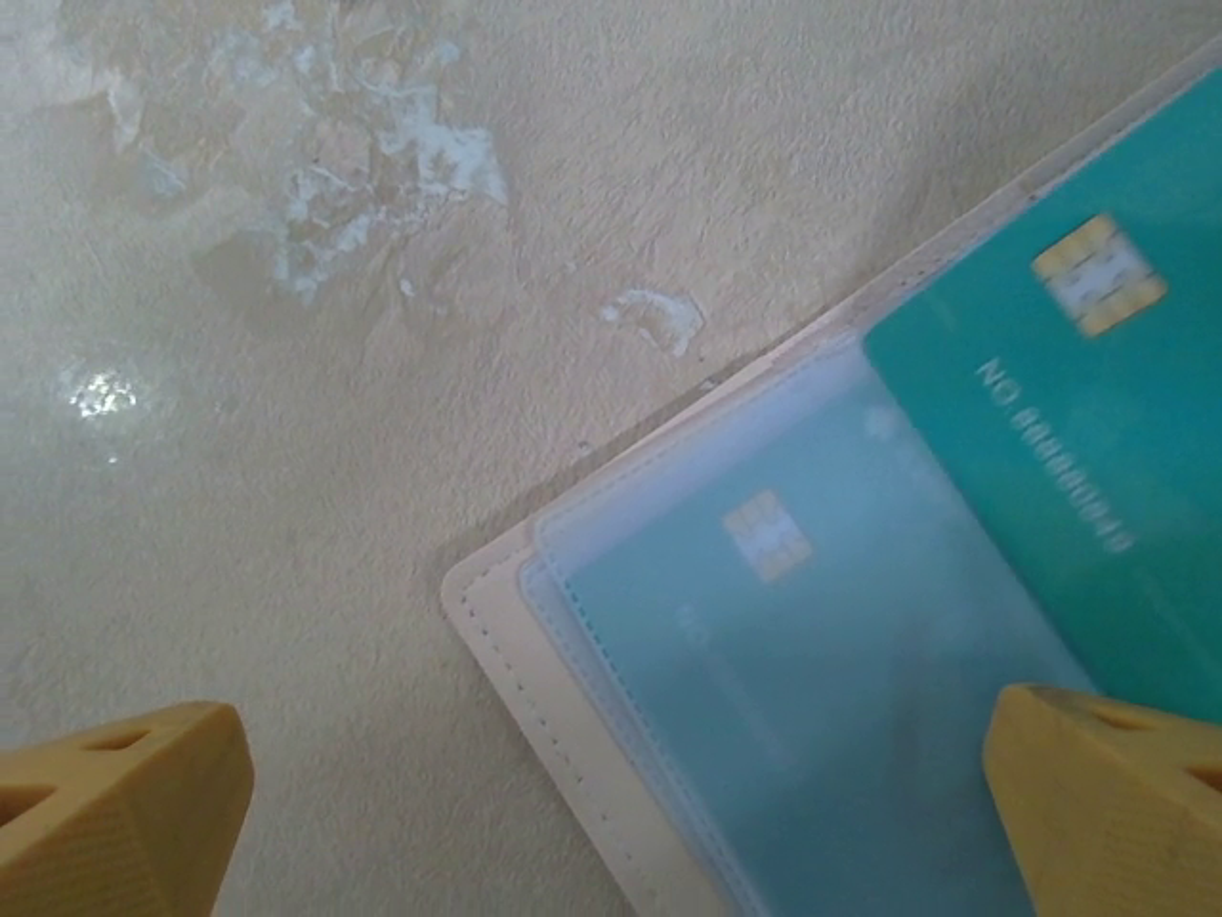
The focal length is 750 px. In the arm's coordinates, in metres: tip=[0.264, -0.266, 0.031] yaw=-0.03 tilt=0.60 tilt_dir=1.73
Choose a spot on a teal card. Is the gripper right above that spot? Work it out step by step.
Teal card: at (802, 631)
Spot straight below the gripper: (620, 706)
Offset right in the image ≈ 0.025 m
Offset up in the image ≈ 0.011 m
Image right, in the arm's axes = (cos(yaw), sin(yaw)) = (cos(-0.03), sin(-0.03)) = (1.000, -0.030)
Image up, in the arm's axes = (-sin(yaw), cos(yaw)) = (0.030, 1.000)
Move = offset right × image right + offset up × image up = 0.025 × (1.000, -0.030) + 0.011 × (0.030, 1.000) = (0.025, 0.010) m
New position = tip + move = (0.264, -0.266) + (0.025, 0.010) = (0.289, -0.256) m
Distance to move = √(0.025² + 0.010²) = 0.027 m
Lined up (within 0.02 m)? 0.027 ≥ 0.02, so no
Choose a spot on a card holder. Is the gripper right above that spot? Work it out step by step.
Card holder: at (501, 631)
Spot straight below the gripper: (620, 706)
Offset right in the image ≈ -0.018 m
Offset up in the image ≈ 0.010 m
Image right, in the arm's axes = (cos(yaw), sin(yaw)) = (cos(-0.03), sin(-0.03)) = (1.000, -0.030)
Image up, in the arm's axes = (-sin(yaw), cos(yaw)) = (0.030, 1.000)
Move = offset right × image right + offset up × image up = -0.018 × (1.000, -0.030) + 0.010 × (0.030, 1.000) = (-0.018, 0.011) m
New position = tip + move = (0.264, -0.266) + (-0.018, 0.011) = (0.246, -0.255) m
Distance to move = √((-0.018)² + 0.011²) = 0.021 m
Lined up (within 0.02 m)? 0.021 ≥ 0.02, so no
